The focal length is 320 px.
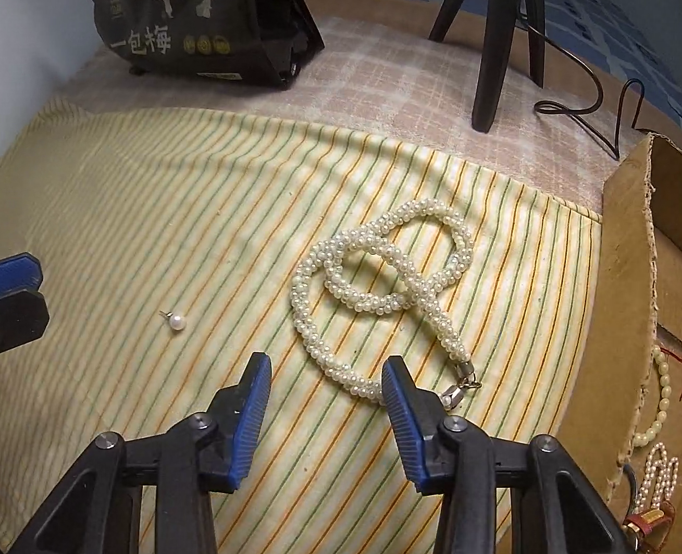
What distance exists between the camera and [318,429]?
126mm

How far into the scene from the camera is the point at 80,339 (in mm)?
146

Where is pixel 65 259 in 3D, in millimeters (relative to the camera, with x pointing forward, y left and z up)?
(166, 195, 12)

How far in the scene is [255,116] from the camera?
0.188m

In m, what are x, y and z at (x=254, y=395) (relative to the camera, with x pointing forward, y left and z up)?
(0.090, 0.026, -0.036)

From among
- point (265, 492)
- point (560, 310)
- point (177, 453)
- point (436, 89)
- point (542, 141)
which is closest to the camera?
point (177, 453)

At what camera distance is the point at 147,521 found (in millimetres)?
108

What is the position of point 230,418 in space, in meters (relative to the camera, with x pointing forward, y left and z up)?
(0.076, 0.029, -0.038)

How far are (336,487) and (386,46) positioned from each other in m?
0.312

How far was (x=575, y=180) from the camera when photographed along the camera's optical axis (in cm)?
16.8

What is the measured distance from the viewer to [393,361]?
4.64 inches

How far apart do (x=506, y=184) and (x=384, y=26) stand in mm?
212

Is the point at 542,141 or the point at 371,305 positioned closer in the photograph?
the point at 371,305

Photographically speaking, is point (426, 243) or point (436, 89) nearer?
point (426, 243)

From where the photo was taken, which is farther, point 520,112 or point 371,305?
point 520,112

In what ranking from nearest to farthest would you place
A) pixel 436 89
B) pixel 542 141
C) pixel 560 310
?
pixel 560 310
pixel 542 141
pixel 436 89

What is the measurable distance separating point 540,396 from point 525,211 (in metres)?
0.099

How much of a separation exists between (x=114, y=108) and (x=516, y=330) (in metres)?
0.370

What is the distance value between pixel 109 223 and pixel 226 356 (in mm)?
130

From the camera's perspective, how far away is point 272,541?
0.107 meters

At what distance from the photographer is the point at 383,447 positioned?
12.2 cm

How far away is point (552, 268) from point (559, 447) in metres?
0.107

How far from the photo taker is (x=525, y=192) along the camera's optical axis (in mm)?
160
